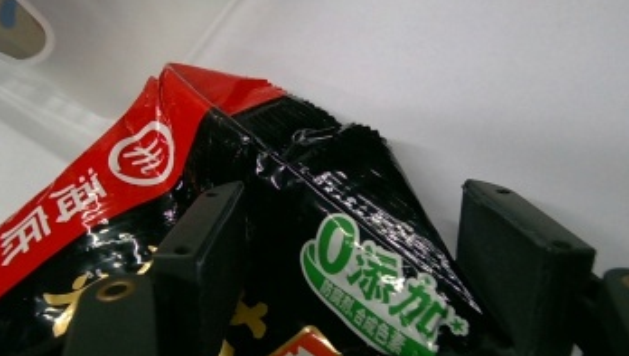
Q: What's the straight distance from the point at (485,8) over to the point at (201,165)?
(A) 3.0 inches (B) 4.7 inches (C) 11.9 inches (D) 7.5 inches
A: (B) 4.7 inches
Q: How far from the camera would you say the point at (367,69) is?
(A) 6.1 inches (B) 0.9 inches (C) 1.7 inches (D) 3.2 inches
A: (A) 6.1 inches
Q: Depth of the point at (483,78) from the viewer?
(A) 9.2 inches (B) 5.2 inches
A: (B) 5.2 inches
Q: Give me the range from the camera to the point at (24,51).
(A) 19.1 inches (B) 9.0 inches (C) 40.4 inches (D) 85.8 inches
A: (B) 9.0 inches
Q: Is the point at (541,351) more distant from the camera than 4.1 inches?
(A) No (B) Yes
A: (A) No
